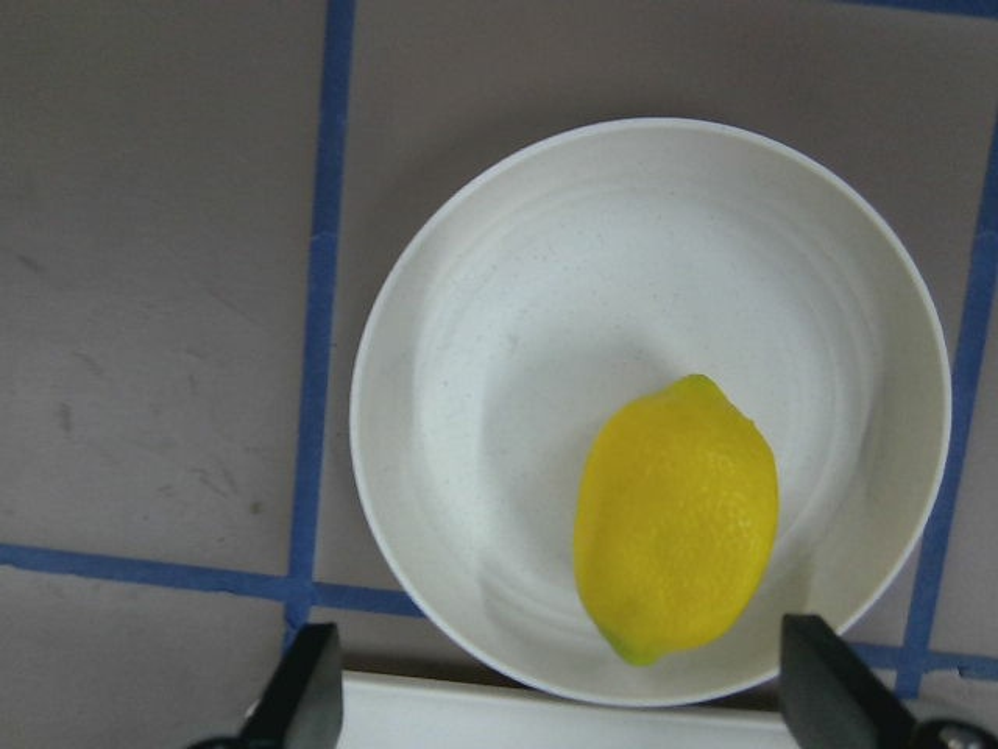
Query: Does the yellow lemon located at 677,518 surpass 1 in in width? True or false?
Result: true
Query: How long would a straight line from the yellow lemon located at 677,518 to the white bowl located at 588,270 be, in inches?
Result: 3.6 in
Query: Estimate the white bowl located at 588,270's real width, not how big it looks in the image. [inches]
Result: 7.8 in
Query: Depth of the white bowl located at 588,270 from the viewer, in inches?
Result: 10.0 in
